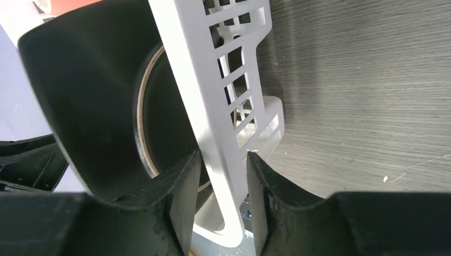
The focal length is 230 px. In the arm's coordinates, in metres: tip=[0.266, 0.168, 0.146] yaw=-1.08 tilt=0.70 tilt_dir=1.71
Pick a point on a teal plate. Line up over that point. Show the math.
Teal plate: at (95, 80)
Going straight down, the gripper lands at: (222, 154)
Offset right in the image: about -0.055 m
Offset up in the image: about 0.051 m
Image right, in the arm's axes = (cos(yaw), sin(yaw)) = (cos(-1.08), sin(-1.08)) = (0.471, -0.882)
Image up, in the arm's axes = (-sin(yaw), cos(yaw)) = (0.882, 0.471)
Move = offset right * image right + offset up * image up = -0.055 * (0.471, -0.882) + 0.051 * (0.882, 0.471) = (0.019, 0.073) m
Goal = tip + move = (0.266, 0.168) + (0.019, 0.073) = (0.285, 0.241) m
Length of the move = sqrt(0.019^2 + 0.073^2) = 0.075 m
Lined up to begin with (within 0.02 m)? 0.075 >= 0.02, so no
